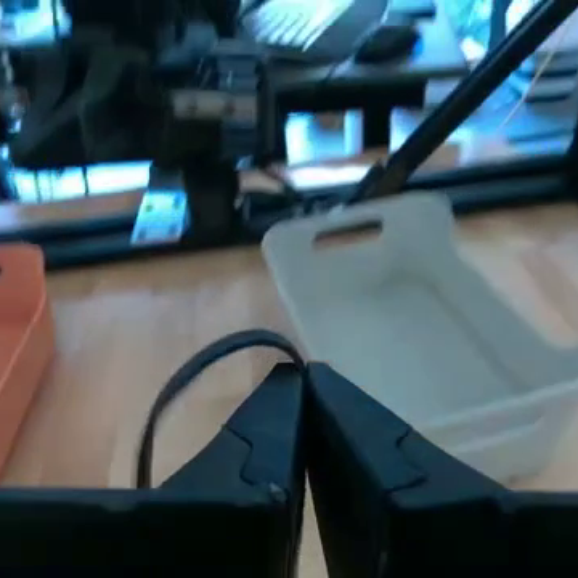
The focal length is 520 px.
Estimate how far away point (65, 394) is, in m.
0.378
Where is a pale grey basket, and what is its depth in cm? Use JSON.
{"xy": [400, 313], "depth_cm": 39.3}
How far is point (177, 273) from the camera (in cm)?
47.9
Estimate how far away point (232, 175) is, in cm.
47.4
